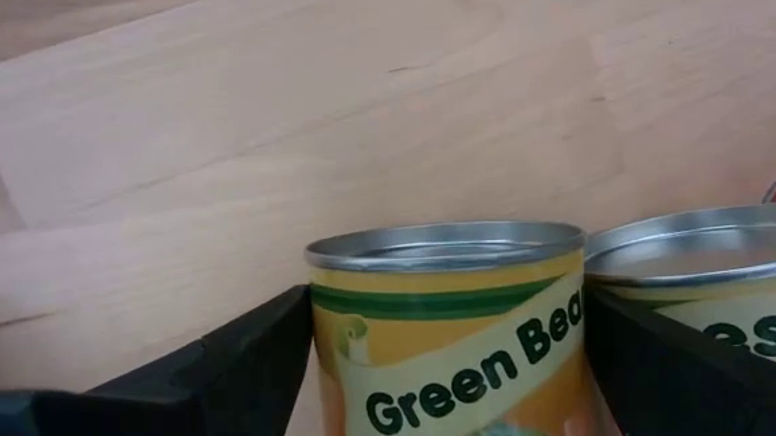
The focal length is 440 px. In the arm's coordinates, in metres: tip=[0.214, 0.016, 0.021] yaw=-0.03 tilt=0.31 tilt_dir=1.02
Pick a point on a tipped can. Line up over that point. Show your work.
Tipped can: at (449, 337)
Going straight down, the gripper lands at: (444, 303)
Offset right in the picture: about -0.008 m
Offset up in the picture: about 0.002 m
Picture right, in the arm's axes = (cos(yaw), sin(yaw)) = (cos(-0.03), sin(-0.03)) = (1.000, -0.030)
Picture up, in the arm's axes = (-sin(yaw), cos(yaw)) = (0.030, 1.000)
Move = offset right * picture right + offset up * picture up = -0.008 * (1.000, -0.030) + 0.002 * (0.030, 1.000) = (-0.008, 0.002) m
New position = tip + move = (0.214, 0.016) + (-0.008, 0.002) = (0.206, 0.018) m
Length of the move = sqrt((-0.008)^2 + 0.002^2) = 0.008 m
Already lined up (within 0.02 m)? 0.008 < 0.02, so yes
